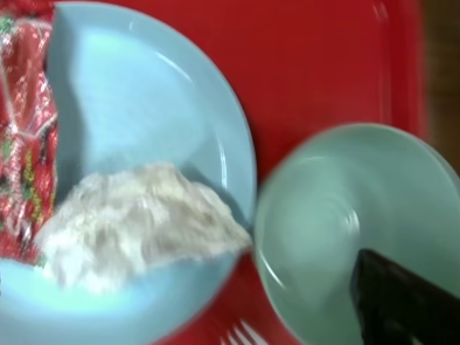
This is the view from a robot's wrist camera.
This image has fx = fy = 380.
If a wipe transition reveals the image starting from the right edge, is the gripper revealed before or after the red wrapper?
before
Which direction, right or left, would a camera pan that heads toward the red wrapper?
left
